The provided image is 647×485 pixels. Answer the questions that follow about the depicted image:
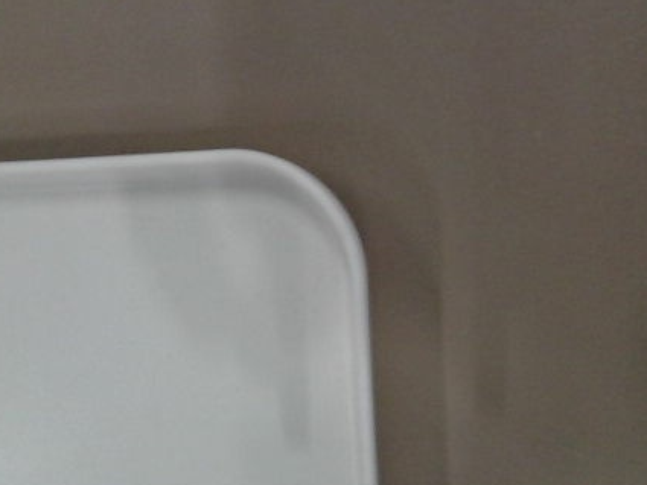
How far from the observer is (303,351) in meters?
0.194

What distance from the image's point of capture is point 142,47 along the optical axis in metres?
0.197

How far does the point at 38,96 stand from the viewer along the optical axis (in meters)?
0.212

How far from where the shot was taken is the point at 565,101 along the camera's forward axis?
0.162m

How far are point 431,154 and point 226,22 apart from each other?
65 mm

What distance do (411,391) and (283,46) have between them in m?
0.097

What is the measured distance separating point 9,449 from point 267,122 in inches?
5.12

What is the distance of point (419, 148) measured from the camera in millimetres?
175

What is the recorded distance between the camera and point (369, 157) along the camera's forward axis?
18.0 centimetres

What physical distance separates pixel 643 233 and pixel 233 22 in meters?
0.115

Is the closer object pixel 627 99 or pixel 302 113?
pixel 627 99

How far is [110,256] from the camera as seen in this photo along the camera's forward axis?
7.99 inches

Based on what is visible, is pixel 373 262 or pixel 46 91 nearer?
pixel 373 262

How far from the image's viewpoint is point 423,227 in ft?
0.585

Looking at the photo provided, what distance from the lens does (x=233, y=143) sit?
0.631 feet

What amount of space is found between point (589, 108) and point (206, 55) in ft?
0.326

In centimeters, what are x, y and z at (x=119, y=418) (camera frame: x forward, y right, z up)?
(21.1, -6.1, -5.3)

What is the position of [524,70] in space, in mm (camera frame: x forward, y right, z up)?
(164, 47, 40)

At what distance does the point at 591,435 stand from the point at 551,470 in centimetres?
1.4

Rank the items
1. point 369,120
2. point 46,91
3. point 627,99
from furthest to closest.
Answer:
point 46,91 > point 369,120 > point 627,99

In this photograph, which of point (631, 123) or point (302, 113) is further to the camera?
point (302, 113)

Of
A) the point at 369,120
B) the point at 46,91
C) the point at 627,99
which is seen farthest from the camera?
the point at 46,91

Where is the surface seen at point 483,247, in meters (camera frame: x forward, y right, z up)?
(0.175, 0.040, -0.001)
